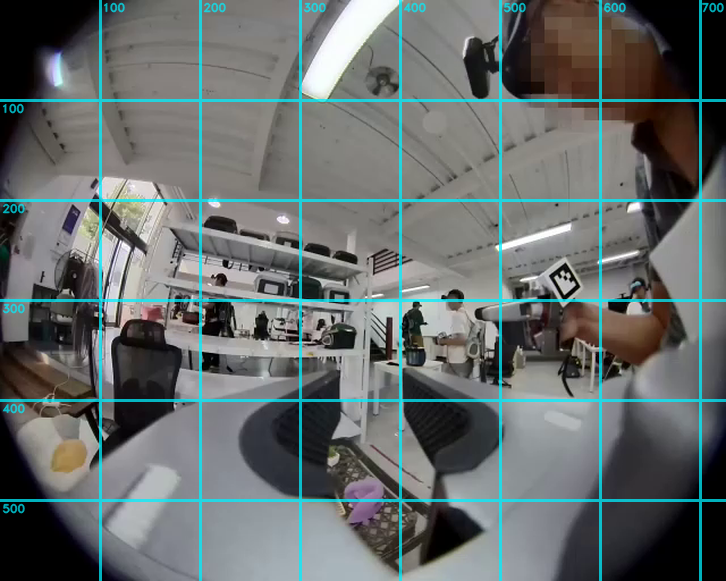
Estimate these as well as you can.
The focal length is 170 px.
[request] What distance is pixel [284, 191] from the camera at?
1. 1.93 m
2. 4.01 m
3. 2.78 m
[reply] 1.
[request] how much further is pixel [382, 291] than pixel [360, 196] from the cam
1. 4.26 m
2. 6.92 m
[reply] 1.
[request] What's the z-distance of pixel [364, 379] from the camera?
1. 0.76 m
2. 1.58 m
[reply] 2.
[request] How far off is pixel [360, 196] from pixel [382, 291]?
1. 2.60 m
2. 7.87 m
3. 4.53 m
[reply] 3.
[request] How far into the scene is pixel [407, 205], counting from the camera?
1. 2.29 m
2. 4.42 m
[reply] 1.
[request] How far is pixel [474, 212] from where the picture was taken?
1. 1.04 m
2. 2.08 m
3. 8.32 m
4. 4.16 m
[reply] 2.
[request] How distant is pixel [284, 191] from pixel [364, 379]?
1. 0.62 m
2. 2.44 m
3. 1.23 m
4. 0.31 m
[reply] 2.
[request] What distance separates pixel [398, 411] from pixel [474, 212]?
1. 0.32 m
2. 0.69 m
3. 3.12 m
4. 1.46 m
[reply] 3.
